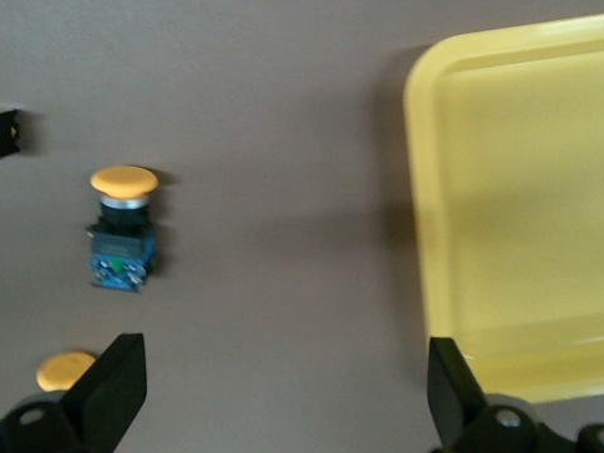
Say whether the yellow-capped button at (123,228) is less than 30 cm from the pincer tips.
Yes.
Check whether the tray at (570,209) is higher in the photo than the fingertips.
Yes.
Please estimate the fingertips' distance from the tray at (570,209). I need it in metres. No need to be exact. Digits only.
0.25
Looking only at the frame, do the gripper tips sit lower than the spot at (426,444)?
No.
